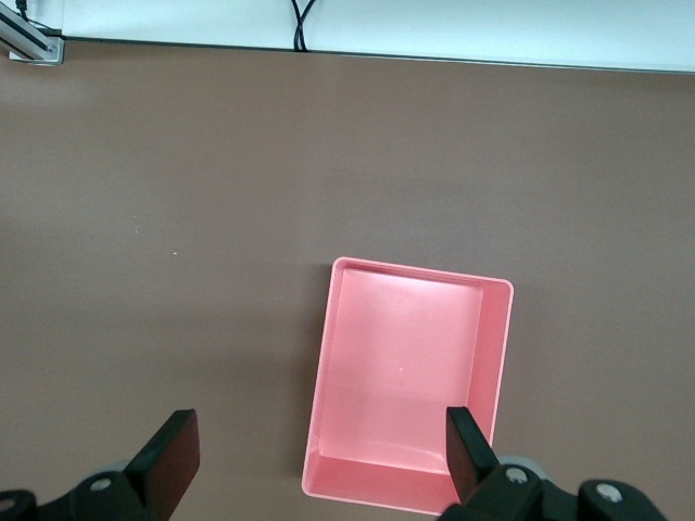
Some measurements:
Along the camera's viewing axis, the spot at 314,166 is six hundred fifty-eight millimetres out.
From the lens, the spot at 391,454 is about six hundred forty-seven millimetres away.
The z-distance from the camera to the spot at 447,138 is six hundred fifty-three millimetres.
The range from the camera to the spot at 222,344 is six hundred fifty-seven millimetres.
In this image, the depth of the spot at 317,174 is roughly six hundred fifty-seven millimetres.
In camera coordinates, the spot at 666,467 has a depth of six hundred thirty-six millimetres.
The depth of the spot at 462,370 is six hundred forty-five millimetres.
